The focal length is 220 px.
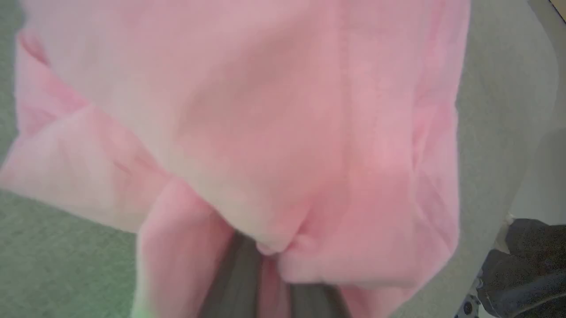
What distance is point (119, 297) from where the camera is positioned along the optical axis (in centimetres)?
9.2

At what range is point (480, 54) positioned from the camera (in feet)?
0.761

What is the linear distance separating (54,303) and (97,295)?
0.054 ft

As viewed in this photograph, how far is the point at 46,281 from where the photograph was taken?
0.281 feet

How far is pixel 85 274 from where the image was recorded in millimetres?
91

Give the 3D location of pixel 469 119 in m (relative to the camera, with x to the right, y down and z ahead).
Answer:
(0.176, -0.032, 0.201)

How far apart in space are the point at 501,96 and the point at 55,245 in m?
0.381

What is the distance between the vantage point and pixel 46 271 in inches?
3.41

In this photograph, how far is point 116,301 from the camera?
9.1 cm

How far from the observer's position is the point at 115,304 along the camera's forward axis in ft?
0.299

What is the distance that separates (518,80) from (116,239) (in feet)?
1.368

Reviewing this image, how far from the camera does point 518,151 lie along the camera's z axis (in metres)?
0.222

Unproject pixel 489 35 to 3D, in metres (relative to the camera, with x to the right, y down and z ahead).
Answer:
(0.252, -0.144, 0.253)

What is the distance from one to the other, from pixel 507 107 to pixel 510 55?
0.087m
